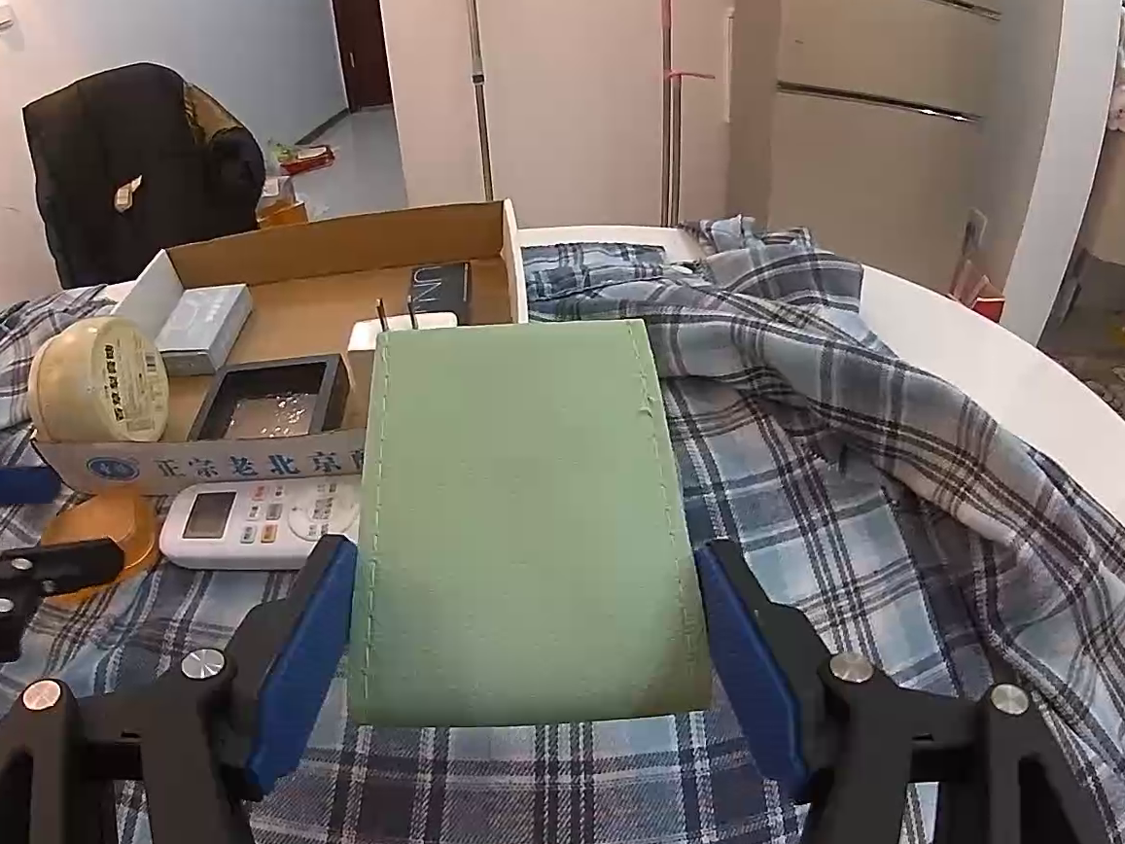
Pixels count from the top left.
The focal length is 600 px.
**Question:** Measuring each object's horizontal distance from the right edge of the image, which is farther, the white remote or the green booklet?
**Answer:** the white remote

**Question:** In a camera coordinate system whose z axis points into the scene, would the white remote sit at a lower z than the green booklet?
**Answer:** no

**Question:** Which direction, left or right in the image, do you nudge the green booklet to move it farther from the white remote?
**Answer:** right

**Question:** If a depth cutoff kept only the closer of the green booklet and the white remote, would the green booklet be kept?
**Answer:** yes

